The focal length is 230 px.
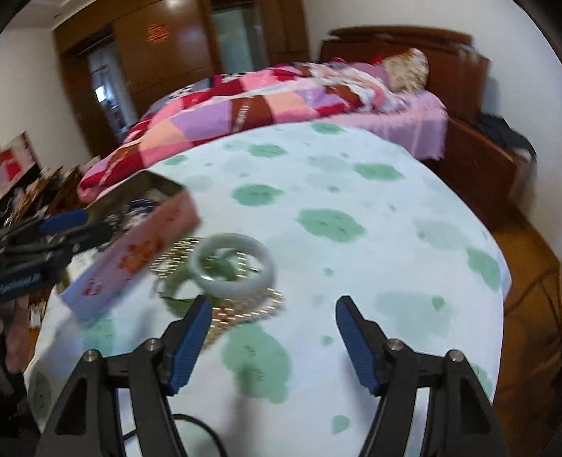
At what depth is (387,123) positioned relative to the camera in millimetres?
933

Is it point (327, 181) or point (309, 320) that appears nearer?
point (309, 320)

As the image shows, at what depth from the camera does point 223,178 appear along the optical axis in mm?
335

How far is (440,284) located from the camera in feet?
0.514

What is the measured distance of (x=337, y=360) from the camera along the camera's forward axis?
5.34 inches

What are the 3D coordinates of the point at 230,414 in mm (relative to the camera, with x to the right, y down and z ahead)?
(-33, 124, 112)

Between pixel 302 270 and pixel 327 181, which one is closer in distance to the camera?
pixel 302 270

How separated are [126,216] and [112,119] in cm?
436.1

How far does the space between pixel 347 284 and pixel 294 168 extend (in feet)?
0.653

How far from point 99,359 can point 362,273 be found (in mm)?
191

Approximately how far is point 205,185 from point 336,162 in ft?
0.646

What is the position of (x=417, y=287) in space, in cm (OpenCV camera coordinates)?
(11.6, 4.7, 16.3)

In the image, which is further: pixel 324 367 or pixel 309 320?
pixel 309 320

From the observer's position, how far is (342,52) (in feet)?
5.859

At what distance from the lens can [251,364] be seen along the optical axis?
0.465ft

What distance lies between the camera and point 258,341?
15.5 cm

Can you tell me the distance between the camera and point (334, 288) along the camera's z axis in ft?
0.591

